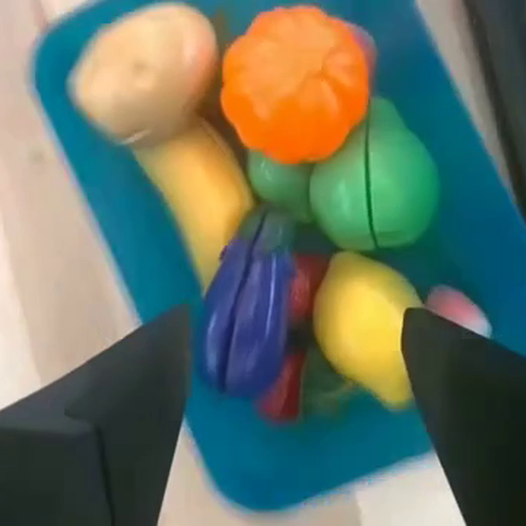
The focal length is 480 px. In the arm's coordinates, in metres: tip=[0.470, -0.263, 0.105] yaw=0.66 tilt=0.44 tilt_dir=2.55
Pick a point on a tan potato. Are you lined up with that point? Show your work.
Tan potato: pixel (142, 72)
Where the gripper would land: (305, 320)
Offset right in the picture ~ -0.054 m
Offset up in the picture ~ 0.086 m
Picture right, in the arm's axes = (cos(yaw), sin(yaw)) = (cos(0.66), sin(0.66)) = (0.790, 0.613)
Picture up, in the arm's axes = (-sin(yaw), cos(yaw)) = (-0.613, 0.790)
Move = offset right * picture right + offset up * picture up = -0.054 * (0.790, 0.613) + 0.086 * (-0.613, 0.790) = (-0.095, 0.035) m
New position = tip + move = (0.470, -0.263) + (-0.095, 0.035) = (0.375, -0.228) m
Length of the move = sqrt((-0.095)**2 + 0.035**2) = 0.101 m
Lined up (within 0.02 m)? 0.101 >= 0.02, so no
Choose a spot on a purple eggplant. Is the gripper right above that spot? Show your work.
Purple eggplant: pixel (250, 306)
Where the gripper would land: (305, 320)
Offset right in the picture ~ -0.019 m
Offset up in the picture ~ 0.006 m
Picture right, in the arm's axes = (cos(yaw), sin(yaw)) = (cos(0.66), sin(0.66)) = (0.790, 0.613)
Picture up, in the arm's axes = (-sin(yaw), cos(yaw)) = (-0.613, 0.790)
Move = offset right * picture right + offset up * picture up = -0.019 * (0.790, 0.613) + 0.006 * (-0.613, 0.790) = (-0.019, -0.007) m
New position = tip + move = (0.470, -0.263) + (-0.019, -0.007) = (0.451, -0.270) m
Length of the move = sqrt((-0.019)**2 + (-0.007)**2) = 0.02025 m
Lined up (within 0.02 m)? 0.02025 >= 0.02, so no
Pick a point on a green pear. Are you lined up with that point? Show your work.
Green pear: pixel (377, 184)
Where the gripper would land: (305, 320)
Offset right in the picture ~ 0.026 m
Offset up in the picture ~ 0.048 m
Picture right, in the arm's axes = (cos(yaw), sin(yaw)) = (cos(0.66), sin(0.66)) = (0.790, 0.613)
Picture up, in the arm's axes = (-sin(yaw), cos(yaw)) = (-0.613, 0.790)
Move = offset right * picture right + offset up * picture up = 0.026 * (0.790, 0.613) + 0.048 * (-0.613, 0.790) = (-0.009, 0.054) m
New position = tip + move = (0.470, -0.263) + (-0.009, 0.054) = (0.461, -0.209) m
Length of the move = sqrt((-0.009)**2 + 0.054**2) = 0.055 m
Lined up (within 0.02 m)? 0.055 >= 0.02, so no
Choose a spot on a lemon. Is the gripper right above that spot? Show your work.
Lemon: pixel (370, 329)
Where the gripper would land: (305, 320)
Offset right in the picture ~ 0.024 m
Offset up in the picture ~ -0.002 m
Picture right, in the arm's axes = (cos(yaw), sin(yaw)) = (cos(0.66), sin(0.66)) = (0.790, 0.613)
Picture up, in the arm's axes = (-sin(yaw), cos(yaw)) = (-0.613, 0.790)
Move = offset right * picture right + offset up * picture up = 0.024 * (0.790, 0.613) + (-0.002) * (-0.613, 0.790) = (0.020, 0.013) m
New position = tip + move = (0.470, -0.263) + (0.020, 0.013) = (0.490, -0.250) m
Length of the move = sqrt(0.020**2 + 0.013**2) = 0.024 m
Lined up (within 0.02 m)? 0.024 >= 0.02, so no
